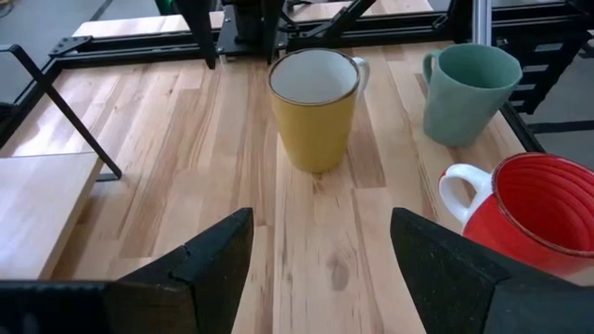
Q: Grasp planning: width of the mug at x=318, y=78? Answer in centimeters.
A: about 8.8 centimeters
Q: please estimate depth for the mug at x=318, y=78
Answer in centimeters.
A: about 32.1 centimeters
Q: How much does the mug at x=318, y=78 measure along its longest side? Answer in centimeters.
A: about 13.5 centimeters
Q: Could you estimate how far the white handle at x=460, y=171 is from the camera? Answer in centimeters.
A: about 25.9 centimeters
